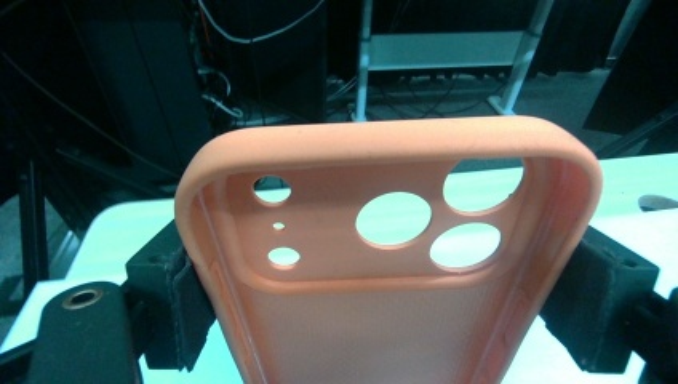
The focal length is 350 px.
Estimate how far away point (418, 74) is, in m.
2.047
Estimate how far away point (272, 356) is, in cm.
10.0
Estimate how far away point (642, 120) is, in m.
1.296
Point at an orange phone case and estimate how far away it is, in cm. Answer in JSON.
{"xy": [384, 264], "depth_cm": 8.3}
